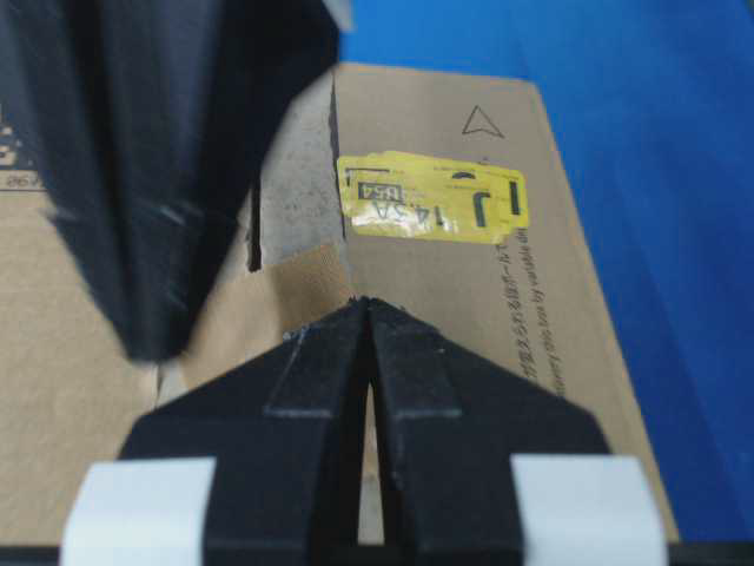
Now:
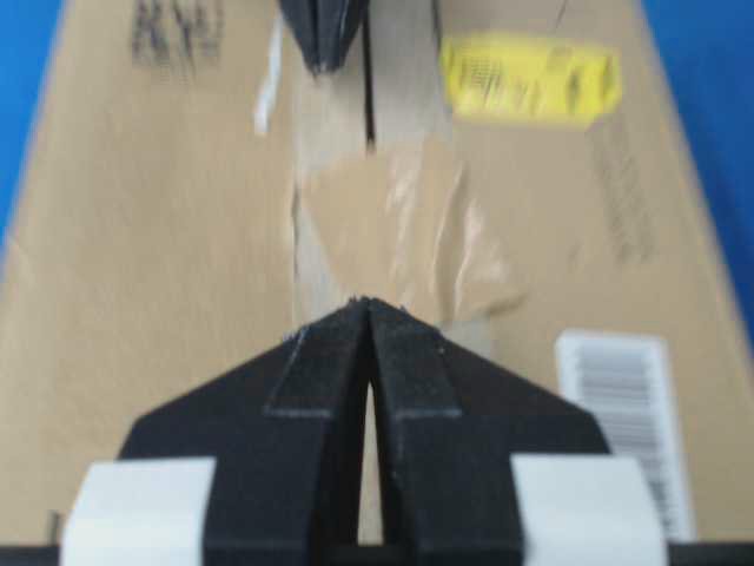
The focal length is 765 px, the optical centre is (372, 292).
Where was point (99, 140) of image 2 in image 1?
out of view
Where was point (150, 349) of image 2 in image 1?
out of view
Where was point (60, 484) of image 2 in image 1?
out of view
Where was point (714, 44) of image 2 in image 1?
[632, 140]
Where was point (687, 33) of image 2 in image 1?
[605, 128]
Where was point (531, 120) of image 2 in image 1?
[431, 253]
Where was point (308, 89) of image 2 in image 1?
hidden
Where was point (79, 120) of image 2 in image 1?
out of view
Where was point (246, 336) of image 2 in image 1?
hidden
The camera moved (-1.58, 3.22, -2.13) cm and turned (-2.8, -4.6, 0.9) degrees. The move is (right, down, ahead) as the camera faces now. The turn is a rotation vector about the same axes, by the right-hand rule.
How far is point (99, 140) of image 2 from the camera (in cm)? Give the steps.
Match in image 1: out of view, so can't triangulate
Depth by eye ≈ 23.5 cm
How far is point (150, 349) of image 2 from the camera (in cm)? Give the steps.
Match in image 1: out of view, so can't triangulate
Depth by eye ≈ 20.0 cm
